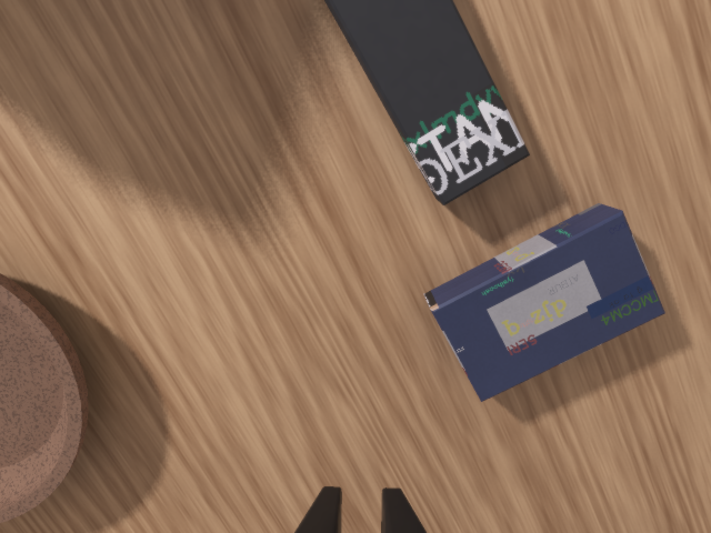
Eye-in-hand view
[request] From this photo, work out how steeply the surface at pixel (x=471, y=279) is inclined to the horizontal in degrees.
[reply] about 90°
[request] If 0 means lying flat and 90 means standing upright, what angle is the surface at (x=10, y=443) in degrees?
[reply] about 0°
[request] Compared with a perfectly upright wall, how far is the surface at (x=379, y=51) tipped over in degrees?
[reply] about 90°
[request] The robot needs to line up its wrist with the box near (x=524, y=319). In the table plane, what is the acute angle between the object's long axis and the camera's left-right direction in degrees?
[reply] about 29°
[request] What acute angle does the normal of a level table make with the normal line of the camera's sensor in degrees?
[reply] about 16°
